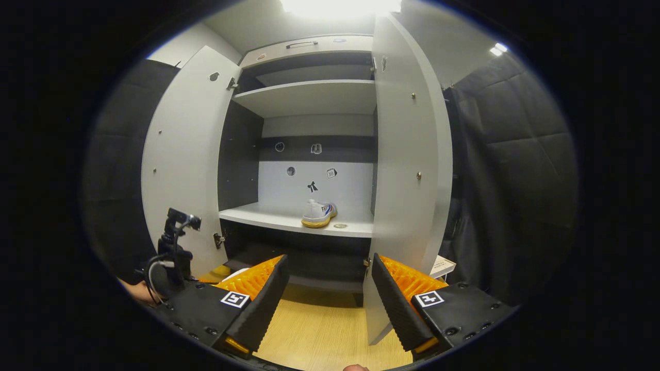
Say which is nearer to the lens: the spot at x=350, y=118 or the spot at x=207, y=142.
It's the spot at x=207, y=142.
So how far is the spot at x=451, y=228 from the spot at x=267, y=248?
Best guess: 107.8 cm.
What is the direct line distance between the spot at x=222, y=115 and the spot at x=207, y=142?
Around 12.4 cm.
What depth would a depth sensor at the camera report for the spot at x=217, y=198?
44.0 cm or so.
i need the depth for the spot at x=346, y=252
It's 60.7 cm away.
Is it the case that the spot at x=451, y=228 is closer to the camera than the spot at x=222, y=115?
no
